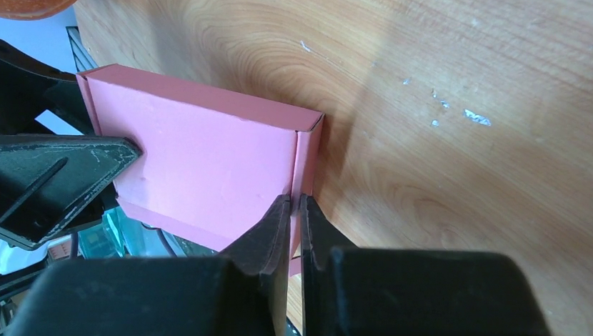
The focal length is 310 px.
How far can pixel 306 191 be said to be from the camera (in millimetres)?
157

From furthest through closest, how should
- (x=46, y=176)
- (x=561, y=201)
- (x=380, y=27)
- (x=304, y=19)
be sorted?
(x=46, y=176)
(x=304, y=19)
(x=380, y=27)
(x=561, y=201)

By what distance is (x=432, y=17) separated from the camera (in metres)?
0.10

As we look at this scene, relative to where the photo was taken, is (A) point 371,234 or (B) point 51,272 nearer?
(B) point 51,272

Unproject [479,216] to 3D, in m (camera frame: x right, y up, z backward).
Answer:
(0.064, -0.017, -0.107)

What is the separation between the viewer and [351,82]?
127 millimetres

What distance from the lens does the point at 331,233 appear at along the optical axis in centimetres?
9.6

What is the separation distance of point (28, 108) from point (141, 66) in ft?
0.39

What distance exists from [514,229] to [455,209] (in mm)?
19

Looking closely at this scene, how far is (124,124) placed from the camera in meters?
0.16

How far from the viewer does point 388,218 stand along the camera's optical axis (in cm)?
13.7

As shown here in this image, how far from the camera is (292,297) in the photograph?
228mm

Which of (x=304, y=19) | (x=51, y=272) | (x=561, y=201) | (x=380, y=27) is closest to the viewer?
(x=51, y=272)

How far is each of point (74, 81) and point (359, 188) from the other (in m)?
0.20

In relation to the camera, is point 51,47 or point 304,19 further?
point 51,47

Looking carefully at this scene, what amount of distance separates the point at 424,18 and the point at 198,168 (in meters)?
0.12

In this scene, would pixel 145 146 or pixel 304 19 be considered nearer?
pixel 304 19

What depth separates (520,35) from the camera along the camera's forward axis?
8.2 centimetres

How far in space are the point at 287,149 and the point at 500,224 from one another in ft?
0.28

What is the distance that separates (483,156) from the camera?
0.10 metres

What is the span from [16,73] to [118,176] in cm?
10.3

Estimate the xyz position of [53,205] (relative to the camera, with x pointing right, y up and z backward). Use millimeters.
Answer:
(-138, -21, -172)

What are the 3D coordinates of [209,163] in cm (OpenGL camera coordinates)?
(-4.4, 0.2, -15.6)
